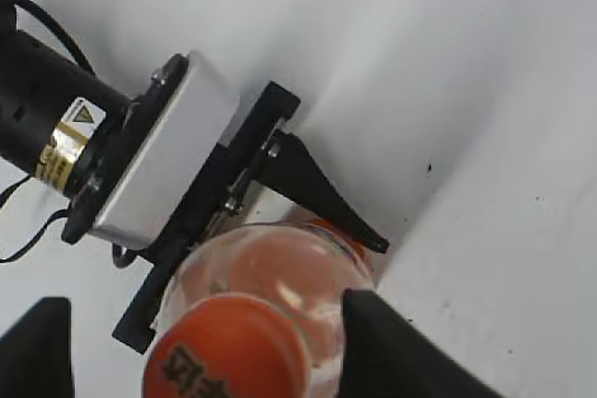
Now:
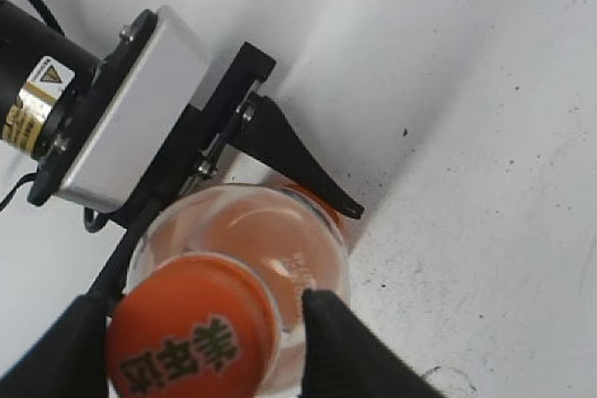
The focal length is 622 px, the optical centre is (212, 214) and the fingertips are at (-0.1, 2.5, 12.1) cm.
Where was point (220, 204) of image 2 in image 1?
[249, 244]
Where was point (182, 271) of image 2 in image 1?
[214, 311]
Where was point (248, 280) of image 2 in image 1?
[277, 320]
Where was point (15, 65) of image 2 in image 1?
[50, 106]
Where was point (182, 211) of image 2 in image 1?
[212, 251]
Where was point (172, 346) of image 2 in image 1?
[203, 388]
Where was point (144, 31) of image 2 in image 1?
[175, 74]
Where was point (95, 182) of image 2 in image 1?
[127, 221]
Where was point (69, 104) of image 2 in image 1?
[100, 144]
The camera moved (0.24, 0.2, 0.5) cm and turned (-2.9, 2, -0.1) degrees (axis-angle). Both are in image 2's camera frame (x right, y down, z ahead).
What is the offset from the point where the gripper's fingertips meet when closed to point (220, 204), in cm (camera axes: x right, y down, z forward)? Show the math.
Match in image 1: (249, 244)
Lens distortion: small
Without the rotation = (249, 244) rotated by (2.9, -2, 0.1) degrees = (227, 213)
Parallax in y = 213 - 204 = 9 px, too small to triangulate
Estimated depth ~ 15.2 cm
Right of the camera = (x - centre x) * depth / focal length = (220 - 212) * 15.2 / 622 = 0.2 cm
Down from the camera = (y - centre y) * depth / focal length = (204 - 214) * 15.2 / 622 = -0.2 cm
Offset = (right, down, depth) - fingertips = (0.2, -0.2, 15.2) - (-0.1, 2.5, 12.1) = (0.3, -2.7, 3.1) cm
If I closed now, would that point be between the fingertips? no
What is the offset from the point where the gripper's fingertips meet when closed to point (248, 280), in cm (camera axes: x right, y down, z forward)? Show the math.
Match in image 1: (277, 320)
Lens distortion: small
Without the rotation = (277, 320) rotated by (2.9, -2, 0.1) degrees = (255, 288)
Parallax in y = 288 - 280 = 8 px, too small to triangulate
Estimated depth ~ 11.2 cm
Right of the camera = (x - centre x) * depth / focal length = (248 - 212) * 11.2 / 622 = 0.6 cm
Down from the camera = (y - centre y) * depth / focal length = (280 - 214) * 11.2 / 622 = 1.2 cm
Offset = (right, down, depth) - fingertips = (0.6, 1.2, 11.2) - (-0.1, 2.5, 12.1) = (0.7, -1.3, -0.9) cm
If I closed now, would that point be between the fingertips? maybe
